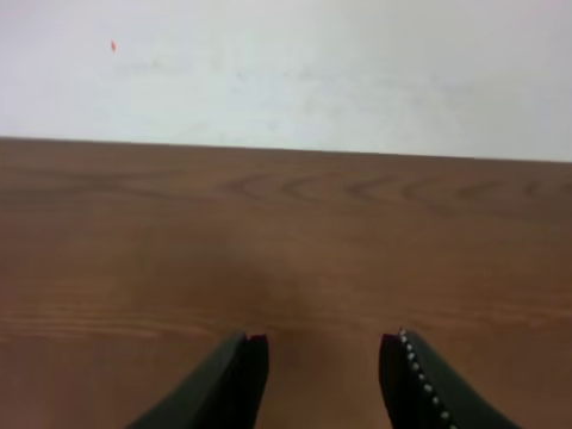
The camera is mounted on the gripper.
The estimated depth of point (354, 304) from the camera is 49.5 cm.
From where the picture was taken, point (150, 402) is about 40.7 cm away.
The photo places point (418, 161) at a depth of 70.5 cm.
Point (484, 99) is at a depth of 63.2 cm.
